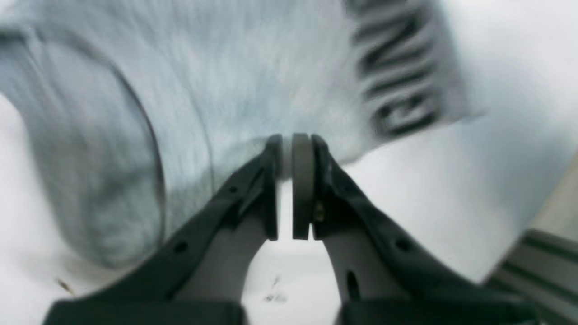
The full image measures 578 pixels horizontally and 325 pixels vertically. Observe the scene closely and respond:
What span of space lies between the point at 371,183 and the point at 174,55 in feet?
0.464

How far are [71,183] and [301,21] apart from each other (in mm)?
165

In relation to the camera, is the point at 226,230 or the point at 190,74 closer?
the point at 226,230

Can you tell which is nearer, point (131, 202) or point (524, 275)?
point (131, 202)

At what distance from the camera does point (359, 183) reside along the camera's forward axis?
16.4 cm

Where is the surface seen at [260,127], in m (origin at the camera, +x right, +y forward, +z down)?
(-0.019, 0.145, -0.023)

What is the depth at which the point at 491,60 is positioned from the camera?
16.7cm

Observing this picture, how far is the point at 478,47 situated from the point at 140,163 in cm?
23.0

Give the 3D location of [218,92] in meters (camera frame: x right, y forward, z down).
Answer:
(-0.043, 0.140, -0.042)

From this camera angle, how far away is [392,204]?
166 millimetres

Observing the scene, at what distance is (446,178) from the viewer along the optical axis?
0.168 m

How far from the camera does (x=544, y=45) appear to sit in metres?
0.170

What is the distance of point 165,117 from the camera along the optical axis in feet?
0.453

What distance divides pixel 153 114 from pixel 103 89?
29mm

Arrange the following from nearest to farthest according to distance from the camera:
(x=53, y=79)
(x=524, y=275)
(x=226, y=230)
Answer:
(x=226, y=230) → (x=53, y=79) → (x=524, y=275)

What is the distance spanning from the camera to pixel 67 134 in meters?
0.136

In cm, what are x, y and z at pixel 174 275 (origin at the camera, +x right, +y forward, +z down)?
(-2.6, 5.4, 2.4)

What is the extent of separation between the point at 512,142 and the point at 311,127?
14.5cm

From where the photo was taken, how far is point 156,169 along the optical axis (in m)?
0.142

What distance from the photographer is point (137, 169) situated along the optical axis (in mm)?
142

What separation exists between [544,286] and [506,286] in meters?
0.026

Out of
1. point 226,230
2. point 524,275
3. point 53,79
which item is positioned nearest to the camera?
point 226,230
